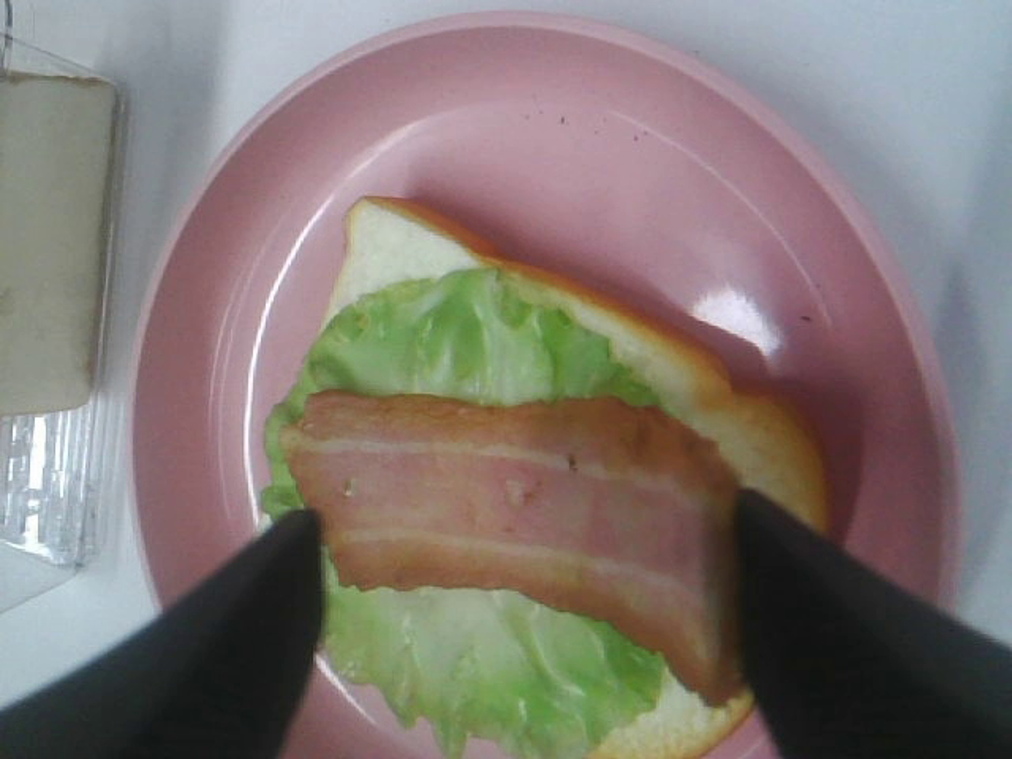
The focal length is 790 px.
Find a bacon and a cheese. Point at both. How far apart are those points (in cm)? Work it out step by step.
Bacon: at (592, 506), depth ≈ 11.9 cm
Cheese: at (57, 119), depth ≈ 23.5 cm
Gap in the image plane ≈ 17.1 cm
Depth gap = 23.5 − 11.9 = 11.6 cm
Straight-line distance = √(gap in the image plane² + depth gap²) = √(17.1² + 11.6²) = 20.7 cm
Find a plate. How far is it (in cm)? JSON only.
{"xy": [612, 165], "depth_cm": 18.2}
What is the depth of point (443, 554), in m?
0.132
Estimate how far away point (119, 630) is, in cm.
27.4
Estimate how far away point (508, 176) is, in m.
0.194
